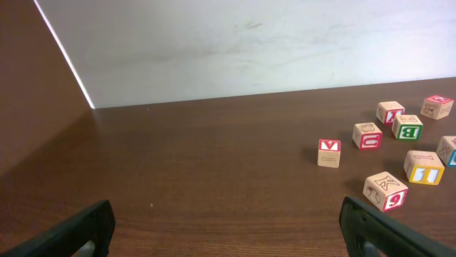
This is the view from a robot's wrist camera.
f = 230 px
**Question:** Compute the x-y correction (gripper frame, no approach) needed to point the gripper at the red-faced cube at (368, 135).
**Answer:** 0.216 meters right, 0.093 meters down.

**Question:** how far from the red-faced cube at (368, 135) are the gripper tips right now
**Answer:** 0.340 meters.

